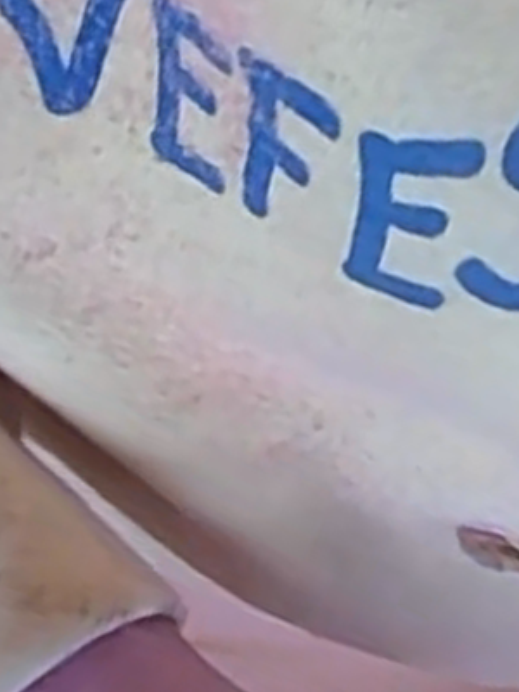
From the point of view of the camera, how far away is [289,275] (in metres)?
0.185

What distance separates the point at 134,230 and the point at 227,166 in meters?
0.032

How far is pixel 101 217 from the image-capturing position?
204 mm

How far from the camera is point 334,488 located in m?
0.238

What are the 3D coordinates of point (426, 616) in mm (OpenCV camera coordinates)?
(34, 56, 271)

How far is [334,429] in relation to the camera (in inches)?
8.98

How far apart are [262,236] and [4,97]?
4.0 cm

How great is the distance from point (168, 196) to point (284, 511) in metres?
0.075

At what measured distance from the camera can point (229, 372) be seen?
22.5cm

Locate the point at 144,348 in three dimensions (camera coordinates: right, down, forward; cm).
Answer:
(-1.9, 0.0, 22.3)

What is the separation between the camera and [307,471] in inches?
9.29

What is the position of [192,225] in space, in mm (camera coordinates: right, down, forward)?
(-10, -17, 193)

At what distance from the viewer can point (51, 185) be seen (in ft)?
0.658

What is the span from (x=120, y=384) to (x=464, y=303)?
0.074 metres

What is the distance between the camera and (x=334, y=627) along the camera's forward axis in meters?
0.277

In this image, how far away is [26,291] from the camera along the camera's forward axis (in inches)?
8.54

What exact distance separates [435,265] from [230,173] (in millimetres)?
30
